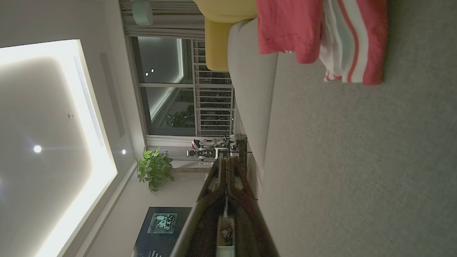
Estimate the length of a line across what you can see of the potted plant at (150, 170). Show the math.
True span ≈ 68.7 cm
Opposite edges: (139, 178), (170, 158)
Span in pixels = √((170 − 139)² + (178 − 158)²) = 37 px
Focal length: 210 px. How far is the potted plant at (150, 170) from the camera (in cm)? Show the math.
Depth = focal length × true span ÷ span in pixels = 210 × 68.7 ÷ 37 = 389.9 cm
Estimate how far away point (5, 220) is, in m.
1.831
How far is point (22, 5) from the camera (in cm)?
195.6
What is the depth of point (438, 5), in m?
0.107
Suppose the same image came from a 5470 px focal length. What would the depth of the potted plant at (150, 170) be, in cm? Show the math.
Depth = focal length × true span ÷ span in pixels = 5470 × 68.7 ÷ 37 = 10156.5 cm
